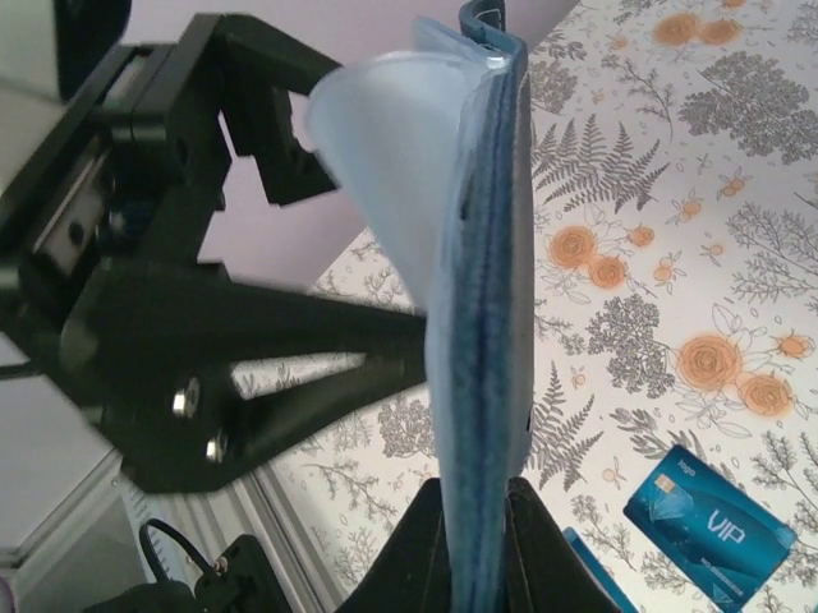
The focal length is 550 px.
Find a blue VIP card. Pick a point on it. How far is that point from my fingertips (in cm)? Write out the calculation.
Where the fingertips would meet: pixel (483, 506), depth ≈ 9.5 cm
Blue VIP card: pixel (727, 543), depth ≈ 33.4 cm
Forward = object depth - fingertip depth = 33.4 - 9.5 = 23.9 cm
Right of the fingertips ≈ 15.5 cm
Down from the fingertips ≈ 10.9 cm
Straight-line distance = √(forward² + right² + down²) = √(23.9² + 15.5² + 10.9²) = 30.5 cm
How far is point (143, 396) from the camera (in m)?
0.110
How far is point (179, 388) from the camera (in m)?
0.116
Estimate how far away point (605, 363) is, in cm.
41.3
